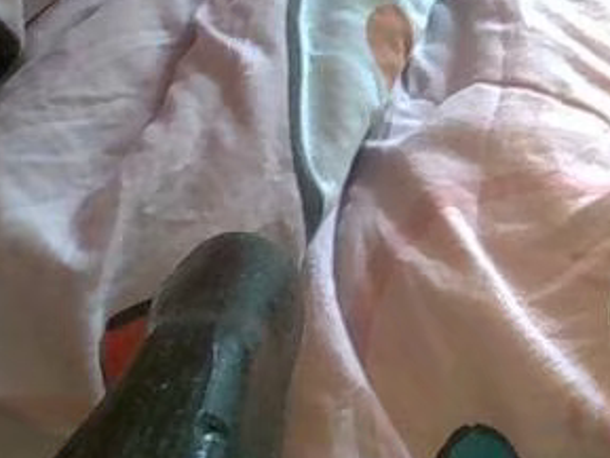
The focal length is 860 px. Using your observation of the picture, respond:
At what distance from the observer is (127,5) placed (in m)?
0.296

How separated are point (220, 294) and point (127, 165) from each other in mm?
190

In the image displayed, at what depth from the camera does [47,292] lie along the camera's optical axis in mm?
253

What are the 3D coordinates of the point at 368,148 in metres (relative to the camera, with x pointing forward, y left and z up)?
(0.325, -0.024, 0.030)

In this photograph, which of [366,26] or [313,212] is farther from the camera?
[366,26]

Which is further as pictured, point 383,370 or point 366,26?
point 366,26

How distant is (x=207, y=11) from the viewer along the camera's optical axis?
0.301 metres

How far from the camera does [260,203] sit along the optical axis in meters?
0.280

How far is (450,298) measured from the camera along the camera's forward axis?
0.940ft

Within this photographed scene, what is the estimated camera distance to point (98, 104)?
10.84 inches

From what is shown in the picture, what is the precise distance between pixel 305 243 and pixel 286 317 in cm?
19.3

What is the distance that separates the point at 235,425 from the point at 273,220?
0.706ft

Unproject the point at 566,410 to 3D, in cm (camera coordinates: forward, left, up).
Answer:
(27.0, -8.6, -6.0)

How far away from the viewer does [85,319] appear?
0.258 m

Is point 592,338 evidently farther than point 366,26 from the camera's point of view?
No

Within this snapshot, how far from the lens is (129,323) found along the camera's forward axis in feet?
0.876

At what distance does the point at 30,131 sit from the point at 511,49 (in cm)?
19.5

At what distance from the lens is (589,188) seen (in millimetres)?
299

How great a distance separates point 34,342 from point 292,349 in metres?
0.176

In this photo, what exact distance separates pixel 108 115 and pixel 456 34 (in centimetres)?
16.5

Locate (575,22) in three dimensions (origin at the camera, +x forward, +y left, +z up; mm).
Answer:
(366, -119, 92)
